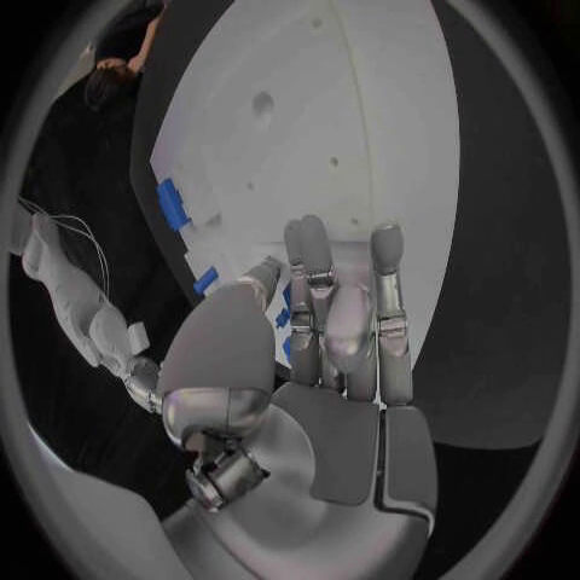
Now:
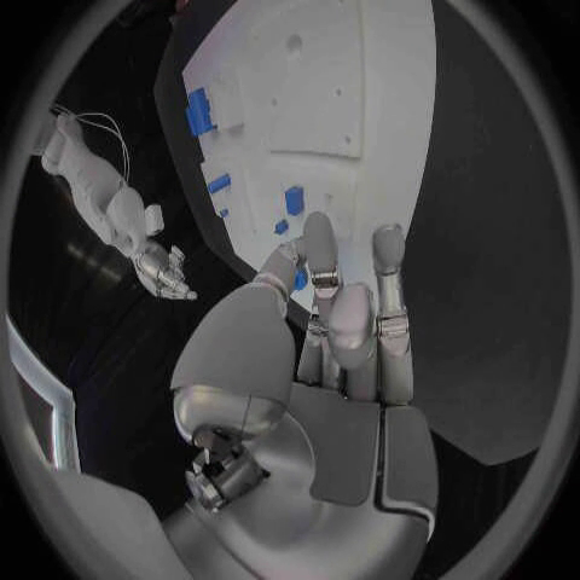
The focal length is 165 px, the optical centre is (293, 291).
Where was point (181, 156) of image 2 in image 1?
[165, 244]
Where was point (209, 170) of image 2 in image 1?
[196, 264]
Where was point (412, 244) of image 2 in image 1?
[438, 311]
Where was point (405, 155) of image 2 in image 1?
[428, 223]
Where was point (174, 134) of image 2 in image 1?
[155, 223]
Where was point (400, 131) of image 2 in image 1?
[420, 194]
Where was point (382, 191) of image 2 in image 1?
[402, 270]
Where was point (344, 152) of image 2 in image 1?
[353, 237]
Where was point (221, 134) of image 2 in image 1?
[198, 228]
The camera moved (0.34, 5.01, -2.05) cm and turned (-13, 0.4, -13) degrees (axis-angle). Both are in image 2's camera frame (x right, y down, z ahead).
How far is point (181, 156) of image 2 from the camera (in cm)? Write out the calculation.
Match in image 1: (165, 244)
Lens distortion: too large to triangulate
Depth by eye ≈ 35.8 cm
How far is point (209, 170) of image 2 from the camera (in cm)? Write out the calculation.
Match in image 1: (196, 264)
Lens distortion: too large to triangulate
Depth by eye ≈ 25.8 cm
